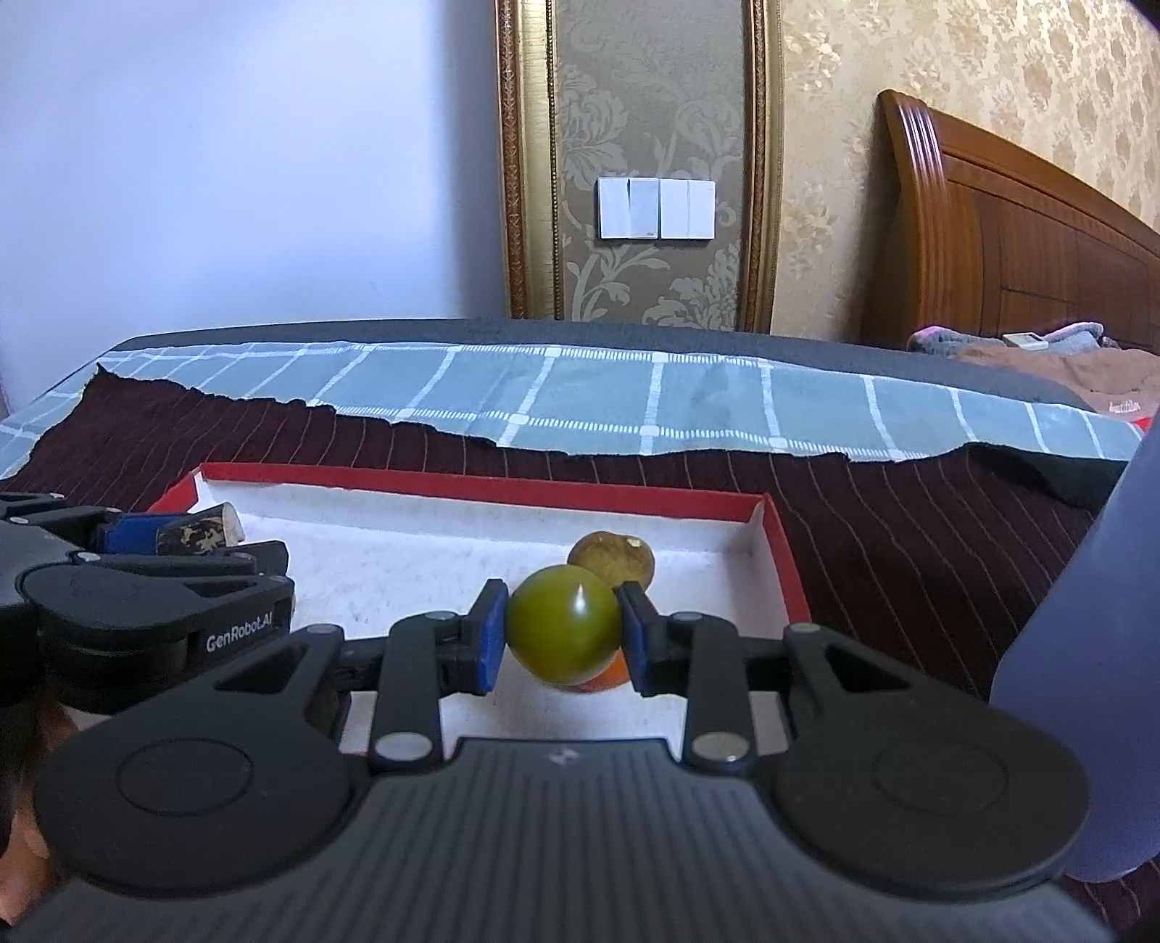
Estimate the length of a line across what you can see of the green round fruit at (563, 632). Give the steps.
True size ≈ 3.0 cm
Opposite edges: (563, 564), (563, 685)
Size in pixels = 685 - 564 = 121 px
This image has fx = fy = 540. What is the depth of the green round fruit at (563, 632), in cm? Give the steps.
Distance from the camera = focal length · true size / size in pixels = 540 · 3.0 / 121 = 13.4 cm
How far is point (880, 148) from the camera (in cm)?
71.1
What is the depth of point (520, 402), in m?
0.402
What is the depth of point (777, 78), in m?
0.603
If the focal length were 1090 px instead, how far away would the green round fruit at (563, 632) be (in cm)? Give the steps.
Distance from the camera = focal length · true size / size in pixels = 1090 · 3.0 / 121 = 27.0 cm
